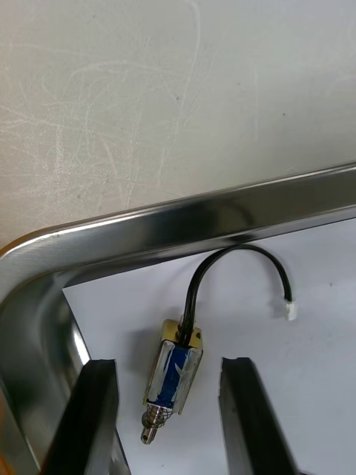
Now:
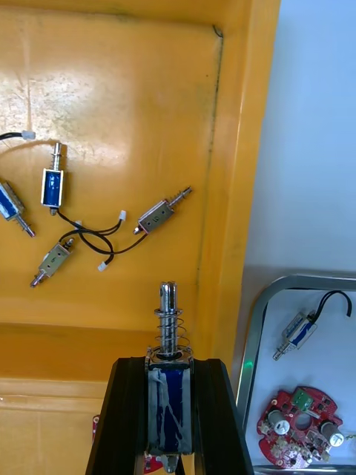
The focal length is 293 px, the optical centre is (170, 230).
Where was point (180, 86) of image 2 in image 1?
out of view
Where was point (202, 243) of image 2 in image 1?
out of view
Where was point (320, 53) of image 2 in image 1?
out of view
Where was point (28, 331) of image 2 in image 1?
out of view
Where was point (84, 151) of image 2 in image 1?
out of view
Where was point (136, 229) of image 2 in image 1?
out of view
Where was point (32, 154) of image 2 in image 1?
out of view
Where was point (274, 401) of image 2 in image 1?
out of view
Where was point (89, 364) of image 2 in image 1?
out of view
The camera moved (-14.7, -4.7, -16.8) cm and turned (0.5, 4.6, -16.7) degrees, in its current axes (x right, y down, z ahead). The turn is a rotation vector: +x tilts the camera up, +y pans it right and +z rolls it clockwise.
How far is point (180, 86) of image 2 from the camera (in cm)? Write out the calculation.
Match in image 1: out of view, so can't triangulate
Depth ~ 23.7 cm
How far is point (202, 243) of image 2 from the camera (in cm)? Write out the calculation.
Match in image 1: out of view, so can't triangulate
Depth ~ 26.7 cm
